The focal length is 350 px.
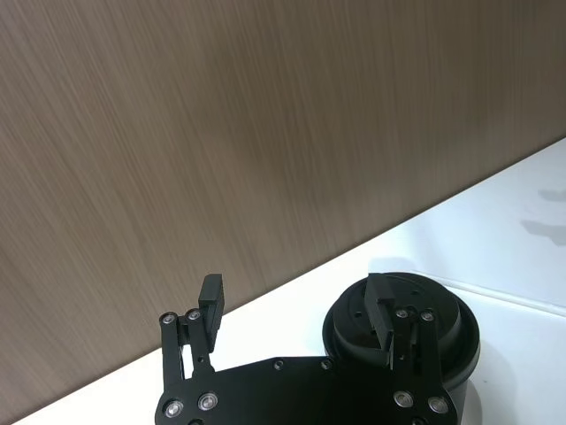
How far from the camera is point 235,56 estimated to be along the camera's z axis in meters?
0.34

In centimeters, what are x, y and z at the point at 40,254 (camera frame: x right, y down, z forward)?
(-22.2, 3.7, 31.6)

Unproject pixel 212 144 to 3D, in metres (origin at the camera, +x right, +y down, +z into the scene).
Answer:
(-0.070, -0.071, 0.354)

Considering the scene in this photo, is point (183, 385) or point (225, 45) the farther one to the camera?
point (225, 45)

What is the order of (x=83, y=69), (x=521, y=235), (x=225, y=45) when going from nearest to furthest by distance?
(x=83, y=69) → (x=225, y=45) → (x=521, y=235)

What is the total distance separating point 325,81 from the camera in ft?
1.26

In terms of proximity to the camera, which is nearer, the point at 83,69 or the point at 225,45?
the point at 83,69

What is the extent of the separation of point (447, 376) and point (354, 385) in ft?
0.31

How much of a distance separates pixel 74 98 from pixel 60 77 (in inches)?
0.72

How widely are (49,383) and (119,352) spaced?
0.229ft

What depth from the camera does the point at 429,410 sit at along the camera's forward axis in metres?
0.10

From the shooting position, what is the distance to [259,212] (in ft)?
1.31

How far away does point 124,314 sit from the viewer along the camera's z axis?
366 millimetres

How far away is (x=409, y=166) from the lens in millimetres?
474

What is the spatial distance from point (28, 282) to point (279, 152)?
0.28 meters

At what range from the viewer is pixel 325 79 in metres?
0.38

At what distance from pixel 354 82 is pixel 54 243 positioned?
353mm

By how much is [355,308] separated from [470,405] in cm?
12.5

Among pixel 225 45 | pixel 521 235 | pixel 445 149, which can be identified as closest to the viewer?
pixel 225 45

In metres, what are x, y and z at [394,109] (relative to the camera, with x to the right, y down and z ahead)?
(0.142, -0.132, 0.436)

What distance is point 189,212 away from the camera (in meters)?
0.36

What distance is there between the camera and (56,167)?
0.30 m
